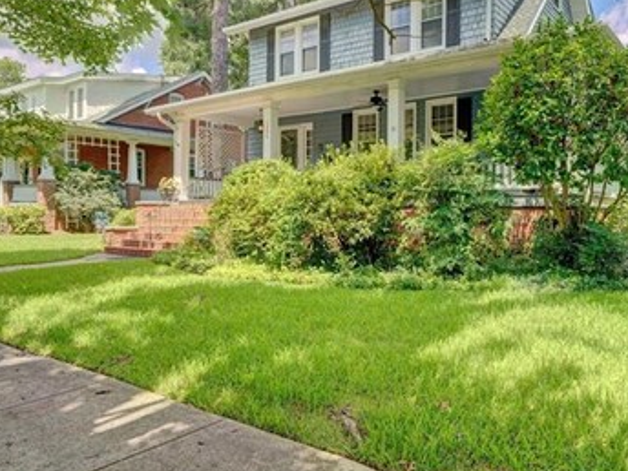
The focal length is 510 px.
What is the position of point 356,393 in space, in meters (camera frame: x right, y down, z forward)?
(0.28, 0.96, 3.18)

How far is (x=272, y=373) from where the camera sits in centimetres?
358

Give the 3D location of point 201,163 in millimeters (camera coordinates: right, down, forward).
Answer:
(-3749, -2554, 18671)

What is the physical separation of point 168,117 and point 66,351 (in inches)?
559

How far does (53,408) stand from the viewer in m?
3.46

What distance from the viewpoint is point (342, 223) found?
7716 millimetres

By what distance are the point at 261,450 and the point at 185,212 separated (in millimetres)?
10139

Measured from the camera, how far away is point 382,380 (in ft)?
10.8

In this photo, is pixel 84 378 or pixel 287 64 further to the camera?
pixel 287 64

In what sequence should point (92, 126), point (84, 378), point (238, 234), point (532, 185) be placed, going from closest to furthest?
point (84, 378) → point (532, 185) → point (238, 234) → point (92, 126)

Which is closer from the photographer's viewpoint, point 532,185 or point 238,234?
point 532,185

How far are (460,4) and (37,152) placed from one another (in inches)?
379

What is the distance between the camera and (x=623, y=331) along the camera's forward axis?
155 inches

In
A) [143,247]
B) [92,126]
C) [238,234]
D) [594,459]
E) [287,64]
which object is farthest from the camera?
[92,126]

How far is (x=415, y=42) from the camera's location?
43.0ft

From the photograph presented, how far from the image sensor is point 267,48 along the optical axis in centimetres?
1648

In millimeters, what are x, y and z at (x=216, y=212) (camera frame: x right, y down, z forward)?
(-1654, -428, 9535)

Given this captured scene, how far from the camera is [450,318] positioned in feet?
15.5

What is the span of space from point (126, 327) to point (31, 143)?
384cm

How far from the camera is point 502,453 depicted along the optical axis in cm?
233

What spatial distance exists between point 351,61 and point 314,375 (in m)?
12.2

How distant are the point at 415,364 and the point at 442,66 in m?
8.27

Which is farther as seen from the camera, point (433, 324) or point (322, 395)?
point (433, 324)
